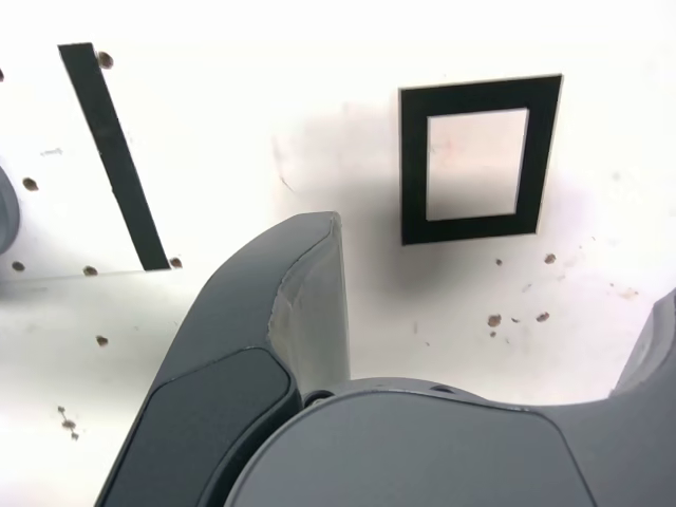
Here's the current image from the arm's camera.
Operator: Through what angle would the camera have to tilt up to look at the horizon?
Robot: Around 61 degrees
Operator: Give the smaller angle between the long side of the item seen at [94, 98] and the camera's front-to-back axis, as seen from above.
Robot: Around 3 degrees
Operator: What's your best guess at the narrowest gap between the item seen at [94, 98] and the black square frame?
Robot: Around 17.0 cm
